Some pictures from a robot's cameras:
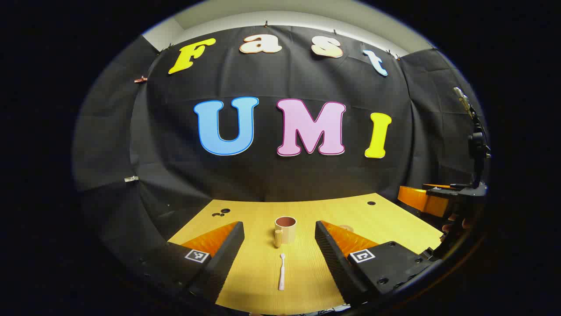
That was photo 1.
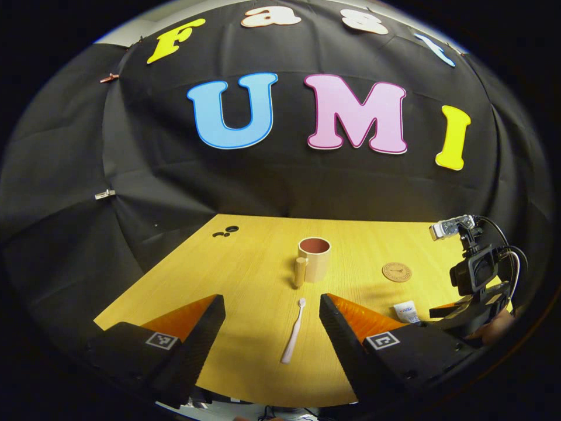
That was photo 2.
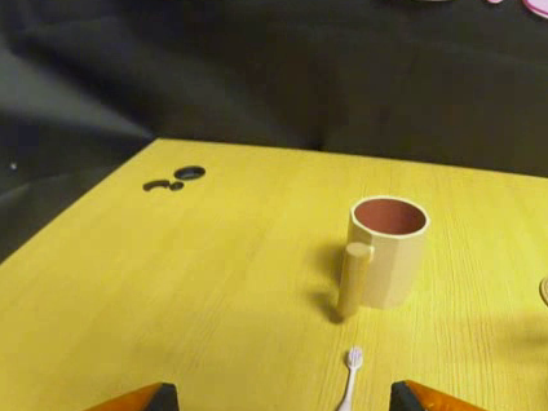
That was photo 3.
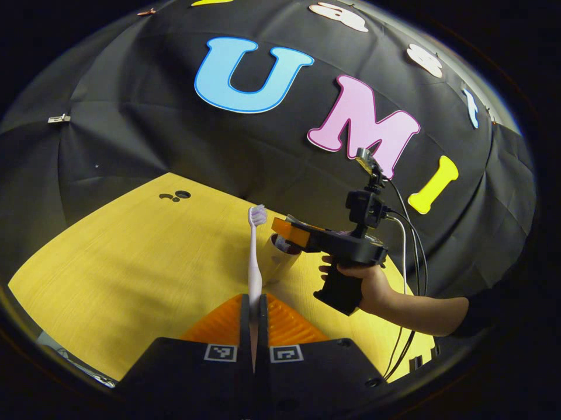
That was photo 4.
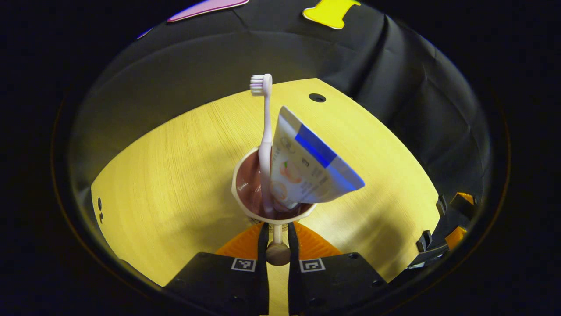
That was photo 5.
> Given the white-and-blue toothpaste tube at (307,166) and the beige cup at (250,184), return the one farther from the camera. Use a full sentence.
In terms of distance to the camera, between the white-and-blue toothpaste tube at (307,166) and the beige cup at (250,184) the larger belongs to the beige cup.
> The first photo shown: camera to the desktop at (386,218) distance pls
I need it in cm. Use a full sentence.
The z-distance from the camera to the desktop at (386,218) is 48.9 centimeters.
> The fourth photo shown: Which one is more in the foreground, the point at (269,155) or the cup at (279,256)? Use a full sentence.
Depth-wise, of the point at (269,155) and the cup at (279,256), the nearer is the cup at (279,256).
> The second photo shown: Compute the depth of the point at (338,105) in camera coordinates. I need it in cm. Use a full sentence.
Along the camera's viewing axis, the point at (338,105) is 47.3 centimeters out.
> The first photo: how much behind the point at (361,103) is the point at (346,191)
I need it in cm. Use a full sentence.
Along the optical axis, the point at (346,191) is offset behind the point at (361,103) by 13.3 centimeters.
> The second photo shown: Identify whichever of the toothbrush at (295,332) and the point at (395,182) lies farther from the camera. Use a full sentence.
Checking the toothbrush at (295,332) against the point at (395,182), the farther from the camera turns out to be the point at (395,182).
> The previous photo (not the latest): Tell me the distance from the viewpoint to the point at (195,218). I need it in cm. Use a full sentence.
The estimated depth of the point at (195,218) from the camera is 46.6 centimeters.
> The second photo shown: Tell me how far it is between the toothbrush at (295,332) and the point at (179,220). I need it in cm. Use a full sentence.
As the crow flies, the toothbrush at (295,332) to the point at (179,220) is 67.1 centimeters.
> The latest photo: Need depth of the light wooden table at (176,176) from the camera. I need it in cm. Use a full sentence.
The light wooden table at (176,176) appears at a camera distance of 21.6 centimeters.
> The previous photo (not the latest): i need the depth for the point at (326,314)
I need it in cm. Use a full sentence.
From the lens, the point at (326,314) is about 34.8 centimeters away.
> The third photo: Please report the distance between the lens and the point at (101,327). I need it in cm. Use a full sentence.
The point at (101,327) is at a depth of 35.8 centimeters.
